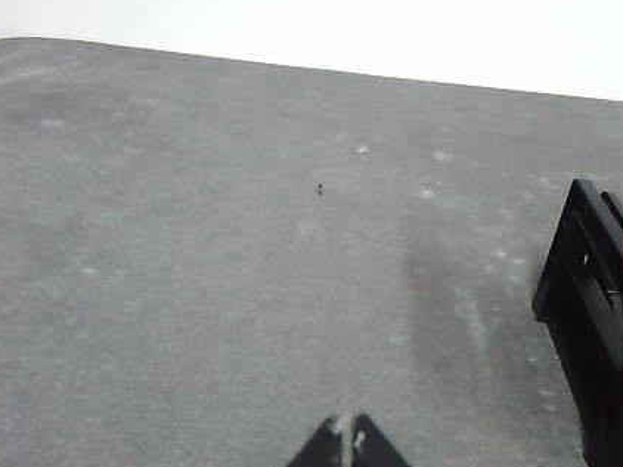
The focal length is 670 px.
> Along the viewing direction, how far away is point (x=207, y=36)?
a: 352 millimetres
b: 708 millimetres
b
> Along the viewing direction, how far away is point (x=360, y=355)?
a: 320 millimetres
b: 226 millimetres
a
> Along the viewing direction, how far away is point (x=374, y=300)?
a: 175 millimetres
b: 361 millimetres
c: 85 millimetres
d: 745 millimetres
b
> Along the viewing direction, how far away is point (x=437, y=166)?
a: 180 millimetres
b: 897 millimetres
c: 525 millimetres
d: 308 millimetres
c
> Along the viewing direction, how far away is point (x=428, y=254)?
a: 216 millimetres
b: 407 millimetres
b
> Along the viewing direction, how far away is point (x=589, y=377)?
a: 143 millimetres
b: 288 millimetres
b
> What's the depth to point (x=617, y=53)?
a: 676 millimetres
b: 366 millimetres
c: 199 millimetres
a
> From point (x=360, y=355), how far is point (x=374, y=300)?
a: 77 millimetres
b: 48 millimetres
b
